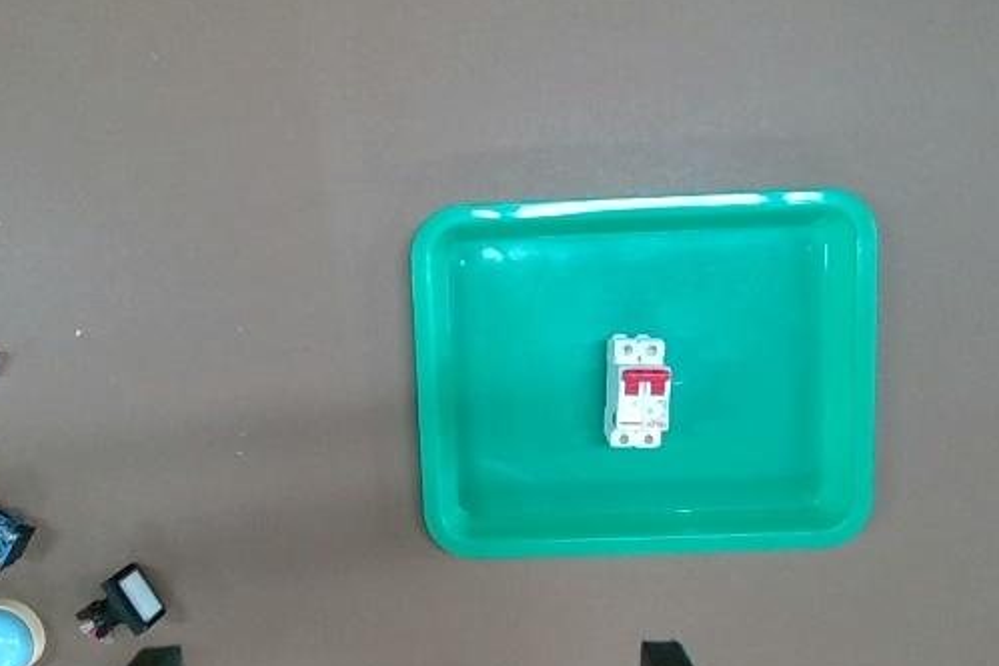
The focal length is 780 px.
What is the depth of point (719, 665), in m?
0.614
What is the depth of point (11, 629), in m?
0.616
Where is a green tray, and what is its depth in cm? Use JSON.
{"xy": [753, 283], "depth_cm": 57.5}
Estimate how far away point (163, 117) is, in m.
0.584
